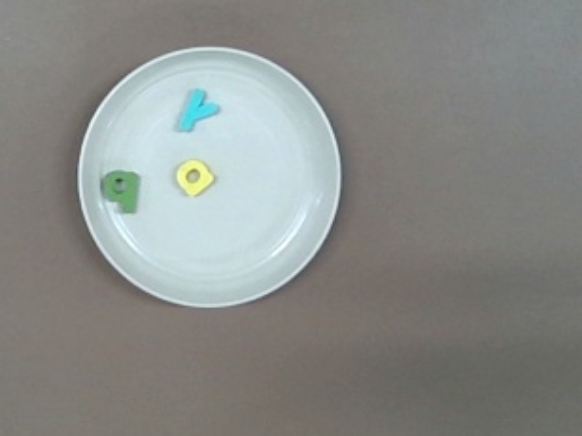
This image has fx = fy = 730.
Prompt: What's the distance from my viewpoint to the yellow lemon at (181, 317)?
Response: no yellow lemon visible

